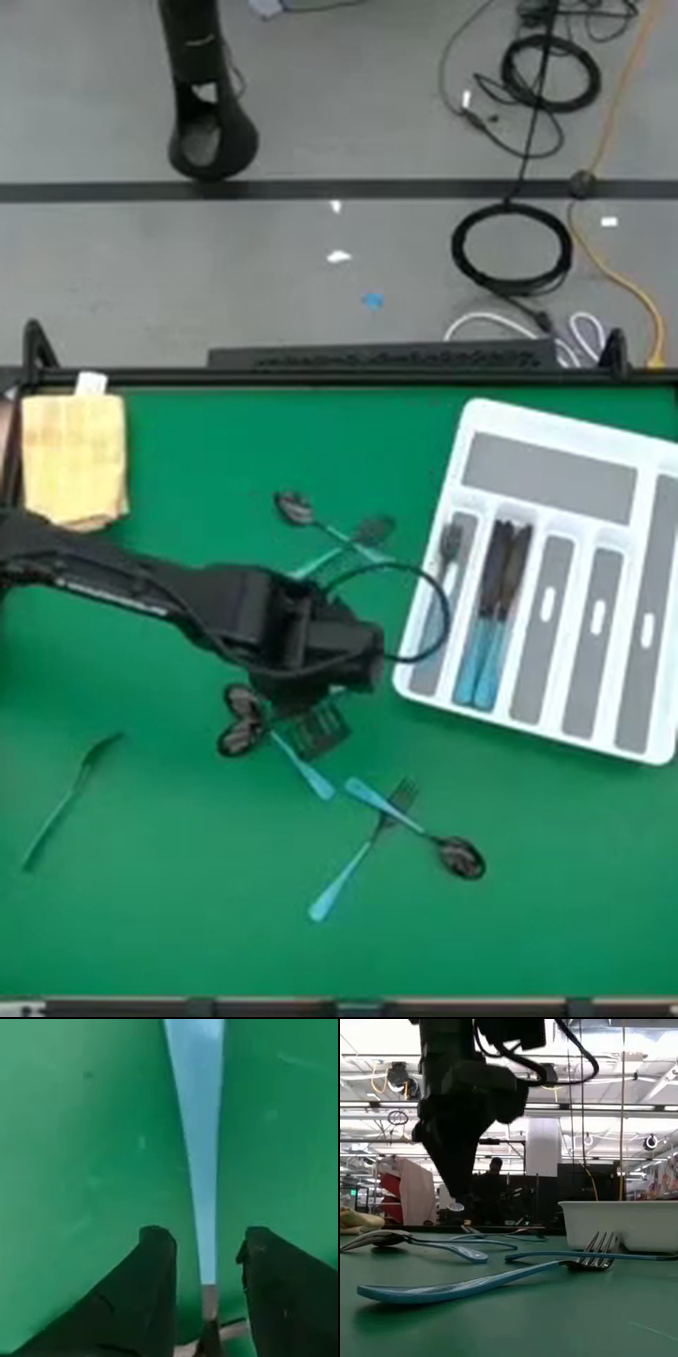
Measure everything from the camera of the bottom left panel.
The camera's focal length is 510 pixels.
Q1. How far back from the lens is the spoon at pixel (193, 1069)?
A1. ~130 mm

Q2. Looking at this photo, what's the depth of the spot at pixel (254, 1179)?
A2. ~144 mm

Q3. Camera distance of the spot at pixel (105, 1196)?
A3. ~144 mm

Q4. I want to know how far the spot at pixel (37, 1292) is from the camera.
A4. ~153 mm

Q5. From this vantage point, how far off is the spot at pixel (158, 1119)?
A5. ~138 mm

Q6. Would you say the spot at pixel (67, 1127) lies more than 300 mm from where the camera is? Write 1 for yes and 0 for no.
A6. 0

